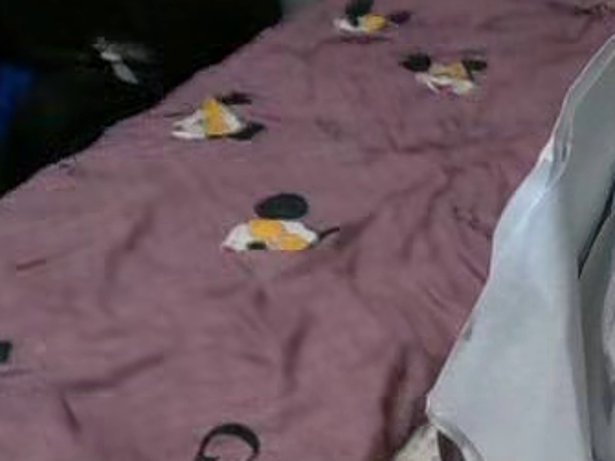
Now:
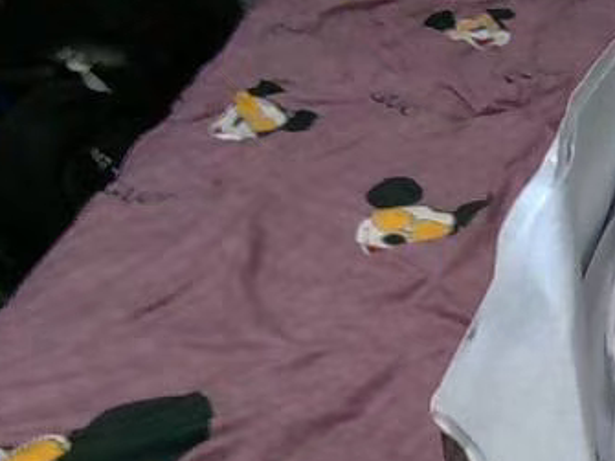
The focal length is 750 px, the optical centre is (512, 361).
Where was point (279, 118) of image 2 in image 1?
[233, 126]
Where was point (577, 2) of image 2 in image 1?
[550, 65]
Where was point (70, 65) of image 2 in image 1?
[104, 54]
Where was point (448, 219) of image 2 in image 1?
[312, 237]
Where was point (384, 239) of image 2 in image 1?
[249, 244]
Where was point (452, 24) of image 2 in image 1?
[426, 67]
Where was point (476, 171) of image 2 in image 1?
[360, 200]
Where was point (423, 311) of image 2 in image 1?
[231, 310]
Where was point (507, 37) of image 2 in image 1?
[468, 86]
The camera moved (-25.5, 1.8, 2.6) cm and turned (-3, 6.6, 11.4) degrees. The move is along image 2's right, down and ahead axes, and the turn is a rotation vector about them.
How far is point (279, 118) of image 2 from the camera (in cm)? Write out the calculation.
Match in image 1: (233, 126)
Lens distortion: small
Corrected for the turn = (233, 126) rotated by (3, -6.6, -11.4) degrees = (75, 141)
Shift in x = 75 - 279 = -204 px
Pixels from centre = 75 - 512 = -437 px
Depth = (focal length × move right - pixels from centre × move ahead) / shift = (750 × (-25.5) - (-437) × 2.6) / (-204) = (-19125 - (-1136.2)) / (-204) = -17988.8 / (-204) = 88.2 cm
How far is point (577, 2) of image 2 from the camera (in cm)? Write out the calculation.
Match in image 1: (550, 65)
Lens distortion: small
Corrected for the turn = (550, 65) rotated by (3, -6.6, -11.4) degrees = (399, 24)
Shift in x = 399 - 577 = -178 px
Pixels from centre = 399 - 512 = -113 px
Depth = (focal length × move right - pixels from centre × move ahead) / shift = (750 × (-25.5) - (-113) × 2.6) / (-178) = (-19125 - (-293.8)) / (-178) = -18831.2 / (-178) = 105.8 cm
